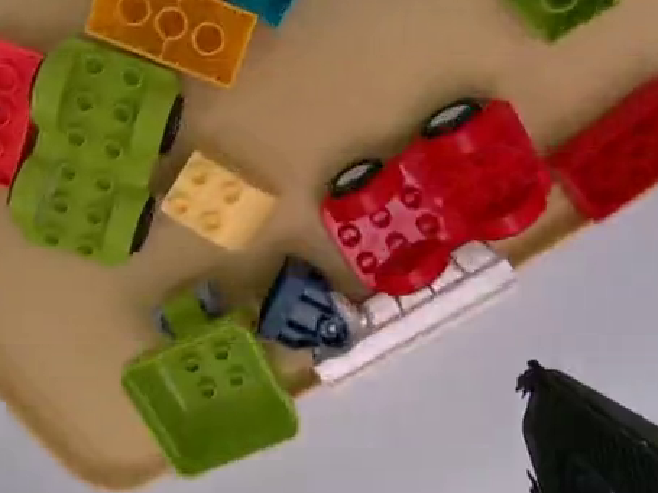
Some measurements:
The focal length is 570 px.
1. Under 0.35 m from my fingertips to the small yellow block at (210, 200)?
yes
